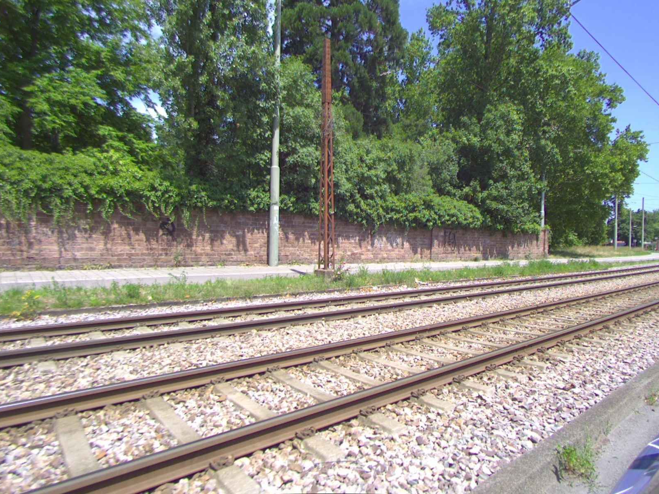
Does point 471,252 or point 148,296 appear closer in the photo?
point 148,296

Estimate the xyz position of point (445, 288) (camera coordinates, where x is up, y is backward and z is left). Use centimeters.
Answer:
(-115, -1178, -336)

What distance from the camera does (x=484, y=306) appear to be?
29.2 ft

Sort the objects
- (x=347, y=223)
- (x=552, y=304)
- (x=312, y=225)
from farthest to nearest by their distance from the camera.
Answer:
1. (x=347, y=223)
2. (x=312, y=225)
3. (x=552, y=304)

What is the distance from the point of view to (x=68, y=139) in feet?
84.7

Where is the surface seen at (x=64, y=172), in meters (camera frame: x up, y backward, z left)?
(2.10, -12.08, 7.79)

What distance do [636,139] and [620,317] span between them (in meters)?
38.7

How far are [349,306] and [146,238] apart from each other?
323 inches

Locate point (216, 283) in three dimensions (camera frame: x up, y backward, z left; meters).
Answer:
(-0.87, -10.26, 2.82)

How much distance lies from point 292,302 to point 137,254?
7694 mm

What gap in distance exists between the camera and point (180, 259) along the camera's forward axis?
566 inches

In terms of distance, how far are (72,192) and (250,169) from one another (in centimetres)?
625

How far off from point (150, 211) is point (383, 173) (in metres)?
11.5

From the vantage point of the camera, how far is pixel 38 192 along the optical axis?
38.3 ft

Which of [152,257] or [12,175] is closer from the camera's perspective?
[12,175]

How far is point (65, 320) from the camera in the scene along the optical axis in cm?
667

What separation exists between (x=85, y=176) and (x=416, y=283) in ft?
34.5

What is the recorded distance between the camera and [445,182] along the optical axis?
2602cm

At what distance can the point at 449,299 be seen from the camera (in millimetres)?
9356

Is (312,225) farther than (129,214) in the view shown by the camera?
Yes

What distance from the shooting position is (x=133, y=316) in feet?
24.0

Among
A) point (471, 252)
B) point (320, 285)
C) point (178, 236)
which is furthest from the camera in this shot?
point (471, 252)

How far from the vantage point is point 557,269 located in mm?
20347
